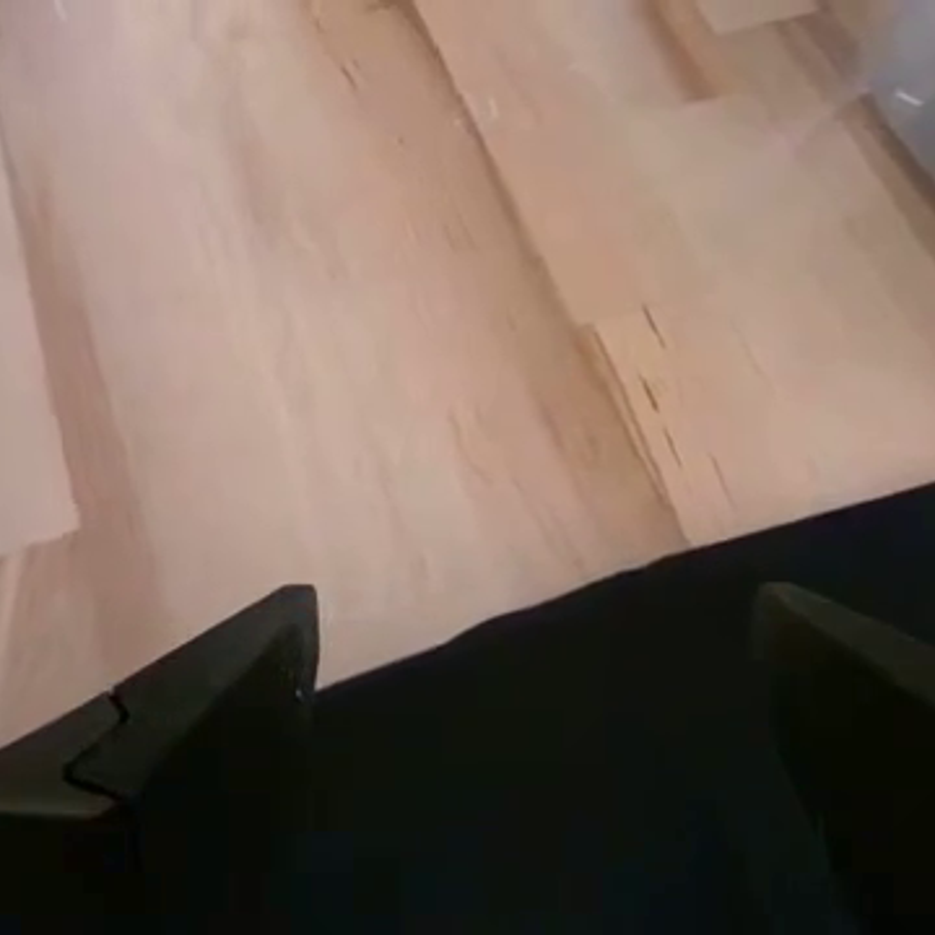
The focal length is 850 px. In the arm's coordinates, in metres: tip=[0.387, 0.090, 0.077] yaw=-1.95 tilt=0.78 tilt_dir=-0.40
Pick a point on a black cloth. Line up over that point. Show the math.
Black cloth: pixel (557, 796)
Where the gripper would land: (514, 711)
Offset right in the image ~ 0.009 m
Offset up in the image ~ -0.017 m
Image right, in the arm's axes = (cos(yaw), sin(yaw)) = (cos(-1.95), sin(-1.95)) = (-0.370, -0.929)
Image up, in the arm's axes = (-sin(yaw), cos(yaw)) = (0.929, -0.370)
Move = offset right * image right + offset up * image up = 0.009 * (-0.370, -0.929) + (-0.017) * (0.929, -0.370) = (-0.019, -0.002) m
Target = tip + move = (0.387, 0.090) + (-0.019, -0.002) = (0.368, 0.088) m
Distance to move = sqrt((-0.019)**2 + (-0.002)**2) = 0.019 m
Already lined up (within 0.02 m)? 0.019 < 0.02, so yes
